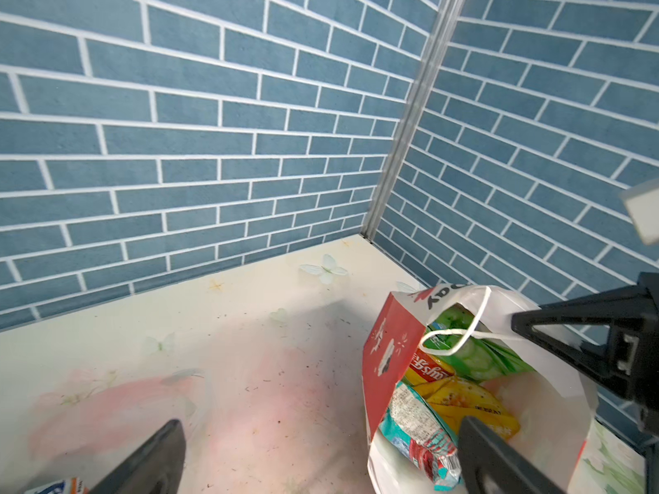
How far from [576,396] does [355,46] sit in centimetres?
56.6

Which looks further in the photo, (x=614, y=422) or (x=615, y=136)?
(x=614, y=422)

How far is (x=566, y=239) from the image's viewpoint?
1.831 feet

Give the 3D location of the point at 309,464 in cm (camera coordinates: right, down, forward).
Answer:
(-2.5, 25.6, 32.8)

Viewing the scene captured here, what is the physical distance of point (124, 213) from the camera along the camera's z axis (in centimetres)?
40.3

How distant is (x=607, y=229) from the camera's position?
1.695 feet

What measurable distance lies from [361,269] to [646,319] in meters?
0.538

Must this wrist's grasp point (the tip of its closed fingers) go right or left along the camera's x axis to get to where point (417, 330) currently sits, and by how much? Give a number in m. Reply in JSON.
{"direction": "right", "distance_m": 0.082}

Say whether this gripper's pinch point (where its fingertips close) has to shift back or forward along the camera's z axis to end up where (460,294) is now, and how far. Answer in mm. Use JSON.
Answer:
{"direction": "forward", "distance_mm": 144}

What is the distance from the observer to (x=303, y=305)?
1.784ft

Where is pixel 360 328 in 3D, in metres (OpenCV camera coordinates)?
(0.060, 0.153, 0.538)

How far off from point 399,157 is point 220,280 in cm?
54.7

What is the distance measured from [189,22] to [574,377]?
519mm

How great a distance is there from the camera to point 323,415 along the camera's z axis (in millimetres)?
382

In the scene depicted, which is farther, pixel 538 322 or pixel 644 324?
pixel 538 322

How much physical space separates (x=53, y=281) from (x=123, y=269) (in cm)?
8.6

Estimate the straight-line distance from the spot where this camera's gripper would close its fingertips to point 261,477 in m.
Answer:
0.299

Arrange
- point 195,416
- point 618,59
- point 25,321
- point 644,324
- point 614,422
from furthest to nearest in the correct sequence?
point 614,422, point 618,59, point 25,321, point 195,416, point 644,324

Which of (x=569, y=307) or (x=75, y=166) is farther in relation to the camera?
(x=75, y=166)

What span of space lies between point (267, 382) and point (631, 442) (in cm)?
71.4

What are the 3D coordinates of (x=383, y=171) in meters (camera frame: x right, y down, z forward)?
(0.148, -0.191, 0.797)

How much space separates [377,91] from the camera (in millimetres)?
629

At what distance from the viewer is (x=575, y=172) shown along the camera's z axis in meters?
0.537

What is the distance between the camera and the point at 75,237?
1.234ft

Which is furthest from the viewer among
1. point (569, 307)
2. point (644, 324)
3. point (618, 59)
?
point (618, 59)

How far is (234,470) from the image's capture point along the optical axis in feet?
0.989

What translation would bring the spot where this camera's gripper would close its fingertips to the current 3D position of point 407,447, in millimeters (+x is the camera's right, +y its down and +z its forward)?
(81, 126, 171)
